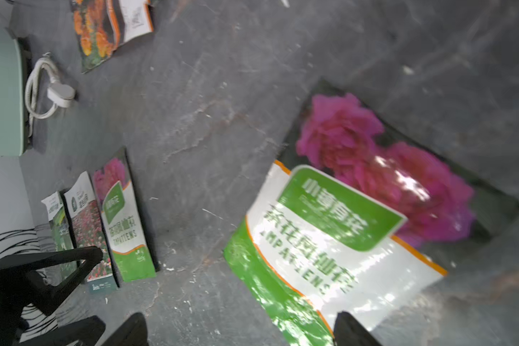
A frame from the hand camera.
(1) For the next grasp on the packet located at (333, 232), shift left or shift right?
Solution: Right
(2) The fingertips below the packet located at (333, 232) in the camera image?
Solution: Yes
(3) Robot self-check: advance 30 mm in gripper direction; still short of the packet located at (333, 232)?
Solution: Yes
